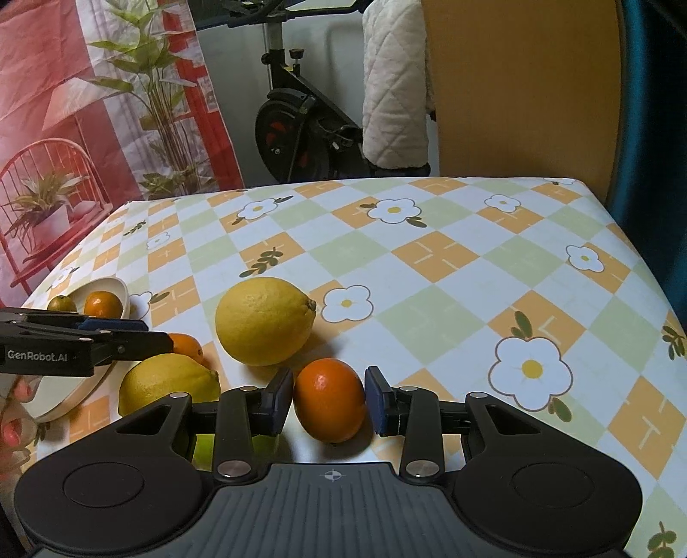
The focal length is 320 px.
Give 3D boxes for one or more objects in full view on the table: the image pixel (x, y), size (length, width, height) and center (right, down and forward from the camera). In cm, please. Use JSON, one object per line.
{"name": "yellow lemon", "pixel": [263, 321], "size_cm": [6.2, 3.7, 5.3], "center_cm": [-4.6, 3.4, 19.4]}

